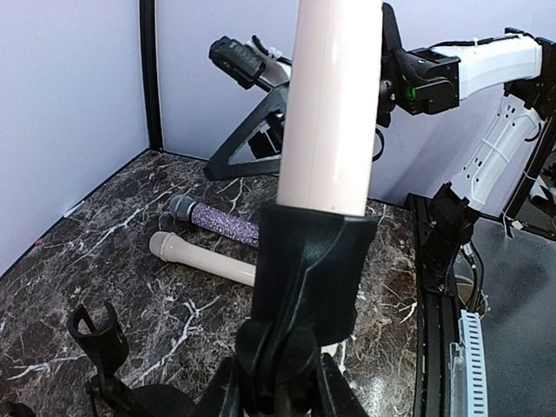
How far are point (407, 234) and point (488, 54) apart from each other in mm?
402

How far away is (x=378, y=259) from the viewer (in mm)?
517

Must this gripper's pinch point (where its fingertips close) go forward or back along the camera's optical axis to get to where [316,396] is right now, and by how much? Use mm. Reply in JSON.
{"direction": "back", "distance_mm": 23}

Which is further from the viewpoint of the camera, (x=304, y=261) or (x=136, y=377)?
(x=136, y=377)

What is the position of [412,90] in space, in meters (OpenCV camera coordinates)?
(0.139, -0.117, 0.255)

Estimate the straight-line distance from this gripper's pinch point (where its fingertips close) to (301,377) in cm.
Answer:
2.6

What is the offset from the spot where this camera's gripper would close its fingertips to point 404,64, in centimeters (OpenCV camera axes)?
(12.9, -19.7, 15.8)

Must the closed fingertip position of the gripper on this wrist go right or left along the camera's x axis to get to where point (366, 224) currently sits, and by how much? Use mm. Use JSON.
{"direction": "right", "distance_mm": 27}

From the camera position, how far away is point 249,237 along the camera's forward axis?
0.50 metres

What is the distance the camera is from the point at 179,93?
742mm

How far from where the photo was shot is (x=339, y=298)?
8.8 centimetres

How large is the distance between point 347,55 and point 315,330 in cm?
8.6

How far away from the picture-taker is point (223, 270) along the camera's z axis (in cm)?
44.8

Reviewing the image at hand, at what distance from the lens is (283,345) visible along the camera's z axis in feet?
0.25

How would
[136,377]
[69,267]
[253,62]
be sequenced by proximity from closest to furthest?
1. [253,62]
2. [136,377]
3. [69,267]

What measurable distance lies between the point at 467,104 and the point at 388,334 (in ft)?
1.70

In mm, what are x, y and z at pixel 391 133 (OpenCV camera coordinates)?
(277, -176, 634)

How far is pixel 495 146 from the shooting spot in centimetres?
36.4

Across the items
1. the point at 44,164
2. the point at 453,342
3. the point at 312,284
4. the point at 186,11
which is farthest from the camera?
the point at 186,11

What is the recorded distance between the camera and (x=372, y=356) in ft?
1.21

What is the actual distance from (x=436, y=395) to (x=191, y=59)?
2.807ft

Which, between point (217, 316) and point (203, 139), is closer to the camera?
point (217, 316)

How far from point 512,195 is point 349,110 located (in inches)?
30.78

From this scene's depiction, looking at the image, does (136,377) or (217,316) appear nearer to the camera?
(136,377)

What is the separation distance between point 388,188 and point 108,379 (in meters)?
0.71

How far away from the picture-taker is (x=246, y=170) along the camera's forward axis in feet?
0.69

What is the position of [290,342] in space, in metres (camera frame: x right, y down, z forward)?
(0.005, 0.036, 0.075)
